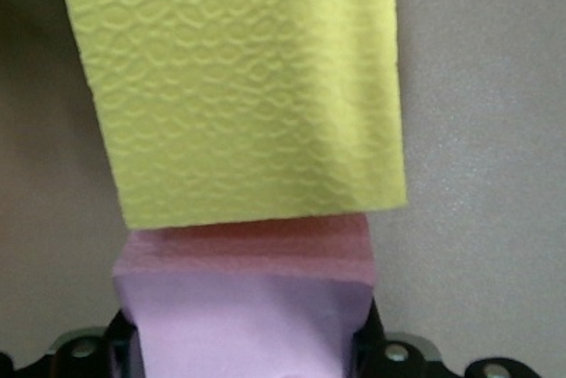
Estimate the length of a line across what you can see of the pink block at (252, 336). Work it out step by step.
True span ≈ 5.3 cm
Endpoints: (141, 346), (359, 328)
Apparent span = √((359 − 141)² + (346 − 328)²) = 219 px
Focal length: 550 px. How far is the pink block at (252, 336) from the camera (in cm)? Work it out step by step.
Depth = focal length × true span ÷ apparent span = 550 × 5.3 ÷ 219 = 13.3 cm
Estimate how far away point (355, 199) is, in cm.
11.0
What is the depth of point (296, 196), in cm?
11.1
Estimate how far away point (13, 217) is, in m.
0.187
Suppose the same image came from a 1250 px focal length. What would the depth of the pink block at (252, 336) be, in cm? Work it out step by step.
Depth = focal length × true span ÷ apparent span = 1250 × 5.3 ÷ 219 = 30.3 cm
